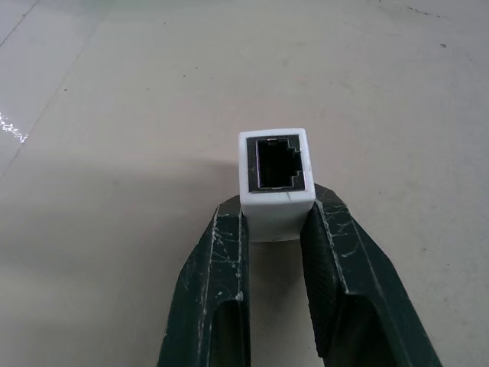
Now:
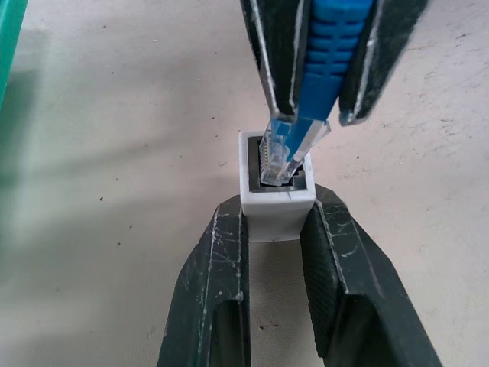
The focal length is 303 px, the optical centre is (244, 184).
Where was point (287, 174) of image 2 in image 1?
moved
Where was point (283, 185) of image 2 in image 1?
moved
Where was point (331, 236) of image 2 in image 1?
on the gripper
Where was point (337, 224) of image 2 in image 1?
on the gripper
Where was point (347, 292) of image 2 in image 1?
on the gripper
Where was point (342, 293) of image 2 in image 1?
on the gripper
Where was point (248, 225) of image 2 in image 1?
on the gripper
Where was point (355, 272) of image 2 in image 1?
on the gripper
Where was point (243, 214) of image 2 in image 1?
on the gripper
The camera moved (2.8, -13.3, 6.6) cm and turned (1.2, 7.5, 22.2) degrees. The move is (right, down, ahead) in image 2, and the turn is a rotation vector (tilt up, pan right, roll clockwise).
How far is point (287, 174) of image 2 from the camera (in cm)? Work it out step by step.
In image 1: it moved, so can't triangulate
Estimated depth ≈ 7.4 cm
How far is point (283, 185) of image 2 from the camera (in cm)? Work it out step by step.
In image 1: it moved, so can't triangulate
Estimated depth ≈ 7.8 cm
